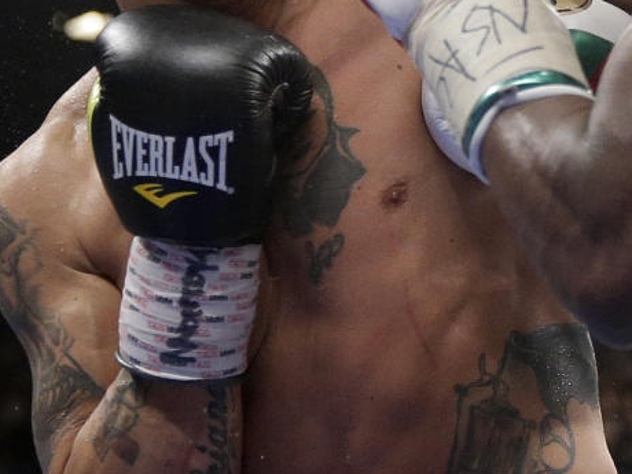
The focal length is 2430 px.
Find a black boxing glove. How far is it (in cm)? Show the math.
Position in the image: (191, 176)
Endpoints: (186, 377), (197, 8)
Size in pixels = √((197 - 186)² + (377 - 8)²) = 369 px
Physical size ≈ 27.1 cm
Depth = focal length × physical size / size in pixels = 2430 × 27.1 / 369 = 178.5 cm
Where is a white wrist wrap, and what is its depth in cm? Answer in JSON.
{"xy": [491, 52], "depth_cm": 160.5}
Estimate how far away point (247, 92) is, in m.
1.793
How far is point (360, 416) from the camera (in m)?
1.826
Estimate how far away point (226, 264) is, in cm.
178.6
